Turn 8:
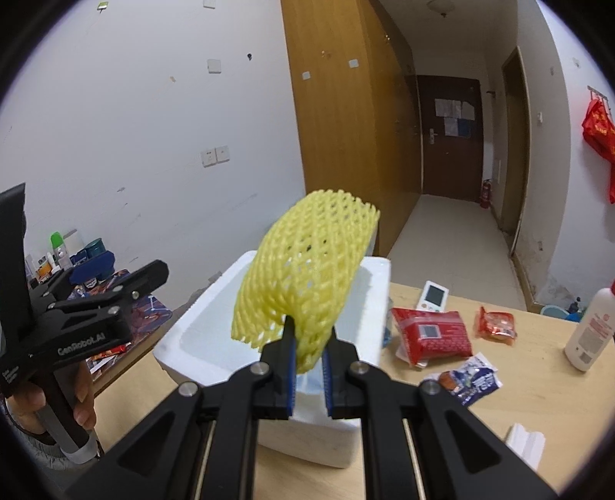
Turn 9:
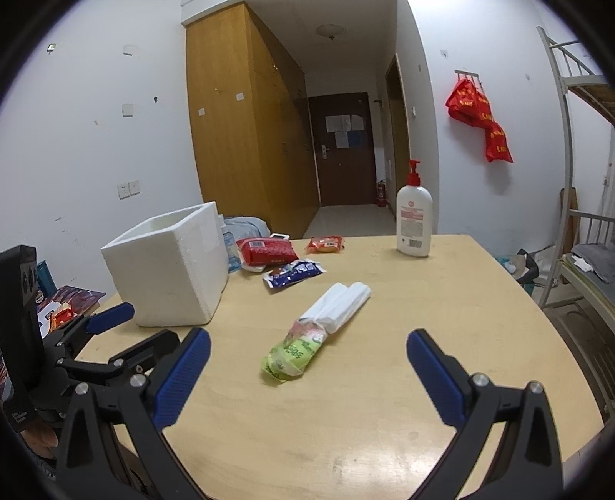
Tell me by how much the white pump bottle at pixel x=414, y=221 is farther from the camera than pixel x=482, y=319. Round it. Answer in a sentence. The depth of the white pump bottle at pixel x=414, y=221 minus the depth of pixel x=482, y=319 comes out to 17cm.
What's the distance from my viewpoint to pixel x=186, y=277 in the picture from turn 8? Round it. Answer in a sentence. Relative to the camera, pixel x=186, y=277 in the picture from turn 8 sits at a depth of 107cm.
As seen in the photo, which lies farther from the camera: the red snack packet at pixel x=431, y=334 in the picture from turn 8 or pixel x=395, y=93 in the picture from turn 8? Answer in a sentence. In terms of distance to the camera, between the red snack packet at pixel x=431, y=334 in the picture from turn 8 and pixel x=395, y=93 in the picture from turn 8 the larger belongs to pixel x=395, y=93 in the picture from turn 8.
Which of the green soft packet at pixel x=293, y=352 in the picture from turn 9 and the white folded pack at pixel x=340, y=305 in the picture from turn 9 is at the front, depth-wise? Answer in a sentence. Out of the green soft packet at pixel x=293, y=352 in the picture from turn 9 and the white folded pack at pixel x=340, y=305 in the picture from turn 9, closest to the camera is the green soft packet.
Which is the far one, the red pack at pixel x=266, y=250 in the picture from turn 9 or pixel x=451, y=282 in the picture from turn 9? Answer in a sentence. Comparing the red pack at pixel x=266, y=250 in the picture from turn 9 with pixel x=451, y=282 in the picture from turn 9, the object at greater depth is the red pack at pixel x=266, y=250 in the picture from turn 9.
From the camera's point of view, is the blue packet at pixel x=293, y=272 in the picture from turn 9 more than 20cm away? yep
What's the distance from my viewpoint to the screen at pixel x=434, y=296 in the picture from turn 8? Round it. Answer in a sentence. The distance between the lens and the screen at pixel x=434, y=296 in the picture from turn 8 is 38cm.
